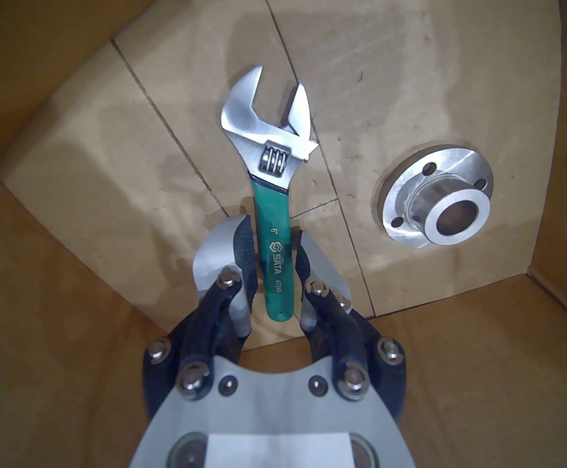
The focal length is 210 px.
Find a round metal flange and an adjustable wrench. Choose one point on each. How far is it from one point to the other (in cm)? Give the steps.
Round metal flange: at (436, 196), depth ≈ 9.4 cm
Adjustable wrench: at (270, 177), depth ≈ 10.8 cm
Difference in the image plane ≈ 7.7 cm
Depth difference = 10.8 - 9.4 = 1.4 cm
Straight-line distance = √(difference in the image plane² + depth difference²) = √(7.7² + 1.4²) = 7.8 cm
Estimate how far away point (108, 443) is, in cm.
11.2
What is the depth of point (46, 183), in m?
0.117
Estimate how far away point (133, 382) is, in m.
0.143
